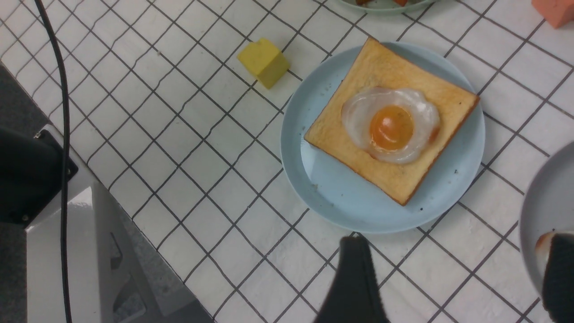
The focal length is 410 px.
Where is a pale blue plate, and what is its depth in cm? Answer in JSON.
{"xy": [340, 201], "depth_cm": 39.2}
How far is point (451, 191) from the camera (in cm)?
35.9
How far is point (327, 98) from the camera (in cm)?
42.3
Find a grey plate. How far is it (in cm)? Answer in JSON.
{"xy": [551, 188], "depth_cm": 34.0}
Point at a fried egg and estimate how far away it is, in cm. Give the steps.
Pixel: (391, 125)
Opposite edges: (343, 123), (439, 127)
Size in the image = √((439 - 343)² + (127 - 123)²) = 96 px
Real size ≈ 8.6 cm
Distance from the camera = focal length × real size / size in the image = 410 × 8.6 / 96 = 36.7 cm
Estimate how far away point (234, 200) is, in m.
0.427
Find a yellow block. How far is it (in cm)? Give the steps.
Pixel: (263, 62)
Opposite edges: (248, 45), (280, 77)
Size in the image = √((280 - 248)² + (77 - 45)²) = 45 px
Real size ≈ 4.8 cm
Distance from the camera = focal length × real size / size in the image = 410 × 4.8 / 45 = 43.7 cm
